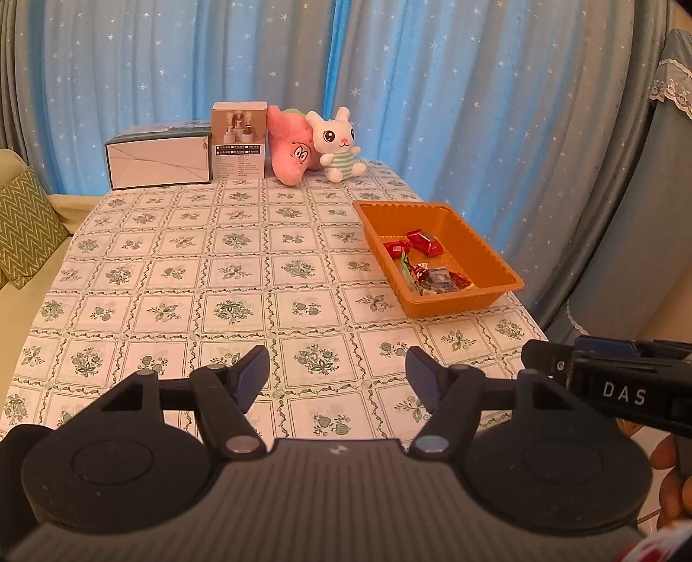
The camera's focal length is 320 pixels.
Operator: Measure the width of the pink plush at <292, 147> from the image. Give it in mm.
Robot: 112mm
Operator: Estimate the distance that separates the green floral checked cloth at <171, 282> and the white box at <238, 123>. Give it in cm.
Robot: 43.8cm
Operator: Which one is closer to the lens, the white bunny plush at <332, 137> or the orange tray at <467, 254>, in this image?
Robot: the orange tray
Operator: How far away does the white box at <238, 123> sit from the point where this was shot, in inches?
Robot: 27.2in
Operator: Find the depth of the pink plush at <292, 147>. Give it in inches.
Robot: 30.1in
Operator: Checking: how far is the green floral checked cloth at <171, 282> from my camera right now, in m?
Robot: 0.458m
